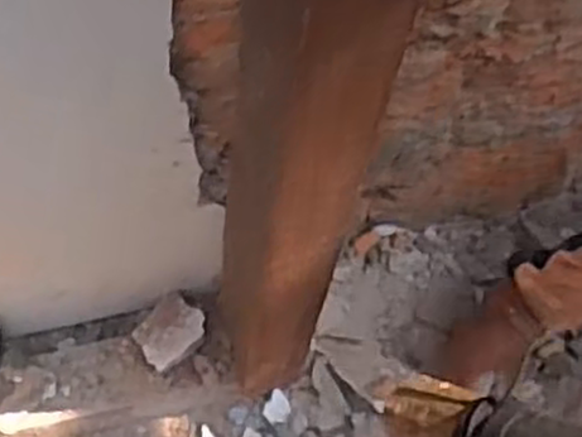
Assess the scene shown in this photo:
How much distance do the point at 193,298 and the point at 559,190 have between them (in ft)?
1.650

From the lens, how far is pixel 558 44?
3.386 ft

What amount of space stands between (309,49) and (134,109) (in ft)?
1.000

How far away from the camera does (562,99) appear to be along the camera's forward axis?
1.134 meters

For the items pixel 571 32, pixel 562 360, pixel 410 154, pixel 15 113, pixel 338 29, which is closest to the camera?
pixel 338 29

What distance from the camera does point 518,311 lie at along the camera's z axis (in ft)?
3.772

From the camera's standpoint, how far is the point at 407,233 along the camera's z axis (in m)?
1.279

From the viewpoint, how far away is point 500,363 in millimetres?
1163

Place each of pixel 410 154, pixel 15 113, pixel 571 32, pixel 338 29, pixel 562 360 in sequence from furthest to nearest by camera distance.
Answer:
pixel 562 360 > pixel 410 154 > pixel 571 32 > pixel 15 113 > pixel 338 29

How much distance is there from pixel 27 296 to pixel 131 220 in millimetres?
189

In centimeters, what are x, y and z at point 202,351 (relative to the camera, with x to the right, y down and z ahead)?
(-11.4, 17.2, 125.0)

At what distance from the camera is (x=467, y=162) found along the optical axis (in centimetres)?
122.3

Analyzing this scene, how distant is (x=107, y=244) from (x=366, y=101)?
524mm

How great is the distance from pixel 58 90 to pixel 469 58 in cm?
42.5

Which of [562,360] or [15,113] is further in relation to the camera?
[562,360]

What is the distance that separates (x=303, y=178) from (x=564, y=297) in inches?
18.71

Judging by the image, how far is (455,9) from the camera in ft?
3.024

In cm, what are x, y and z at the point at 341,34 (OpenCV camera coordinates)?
(3.1, -11.4, 61.3)

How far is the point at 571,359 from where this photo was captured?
1.306 meters

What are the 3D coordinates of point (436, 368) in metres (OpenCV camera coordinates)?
(0.183, 0.191, 1.267)

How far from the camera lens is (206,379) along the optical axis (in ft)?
4.066

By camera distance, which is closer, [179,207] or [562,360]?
[179,207]
